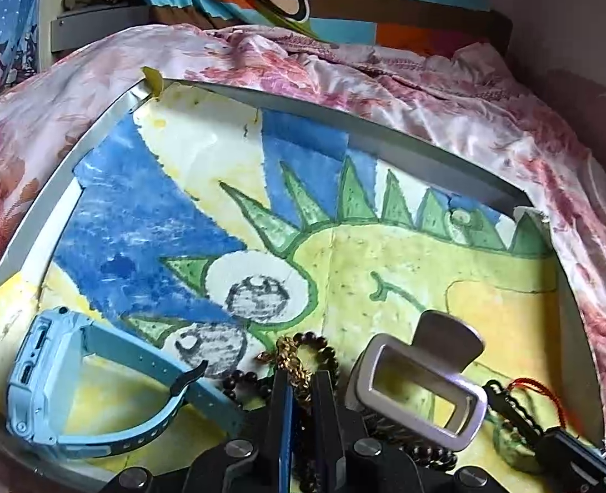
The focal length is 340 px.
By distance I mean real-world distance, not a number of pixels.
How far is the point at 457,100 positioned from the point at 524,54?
0.864 metres

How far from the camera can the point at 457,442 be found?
0.112 meters

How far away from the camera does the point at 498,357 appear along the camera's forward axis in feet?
0.611

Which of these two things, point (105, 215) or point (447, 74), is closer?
point (105, 215)

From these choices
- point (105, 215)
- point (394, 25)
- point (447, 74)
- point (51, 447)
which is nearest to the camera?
point (51, 447)

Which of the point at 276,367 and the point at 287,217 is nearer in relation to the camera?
the point at 276,367

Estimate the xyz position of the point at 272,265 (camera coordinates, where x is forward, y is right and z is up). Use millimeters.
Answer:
(185, -17, -10)

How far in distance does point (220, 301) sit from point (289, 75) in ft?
1.179

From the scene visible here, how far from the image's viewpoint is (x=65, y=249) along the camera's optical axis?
147mm

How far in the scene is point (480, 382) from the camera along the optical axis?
6.73 inches

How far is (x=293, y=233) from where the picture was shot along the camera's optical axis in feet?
0.669

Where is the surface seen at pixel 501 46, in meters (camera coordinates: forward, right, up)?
(1.279, 0.970, 1.036)

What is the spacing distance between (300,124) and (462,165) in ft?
0.471

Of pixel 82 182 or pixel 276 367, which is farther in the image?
pixel 82 182

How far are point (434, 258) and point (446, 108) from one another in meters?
0.733

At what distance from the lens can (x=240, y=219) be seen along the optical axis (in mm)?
200

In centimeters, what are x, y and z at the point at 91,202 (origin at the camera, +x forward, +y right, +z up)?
(16.9, -12.1, 2.9)

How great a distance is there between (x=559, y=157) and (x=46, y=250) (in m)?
1.131

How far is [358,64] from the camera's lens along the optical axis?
0.943 m

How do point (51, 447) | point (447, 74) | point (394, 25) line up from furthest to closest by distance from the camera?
point (394, 25) > point (447, 74) > point (51, 447)

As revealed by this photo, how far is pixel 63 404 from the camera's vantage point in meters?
0.089

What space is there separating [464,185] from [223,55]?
1.049 ft

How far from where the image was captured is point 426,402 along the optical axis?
0.503 feet
